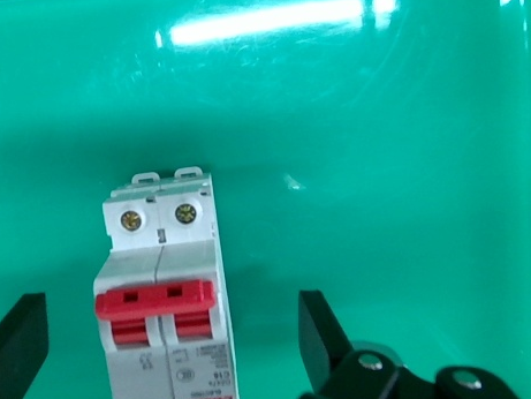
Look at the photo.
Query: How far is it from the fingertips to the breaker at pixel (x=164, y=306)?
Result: 4.0 centimetres.
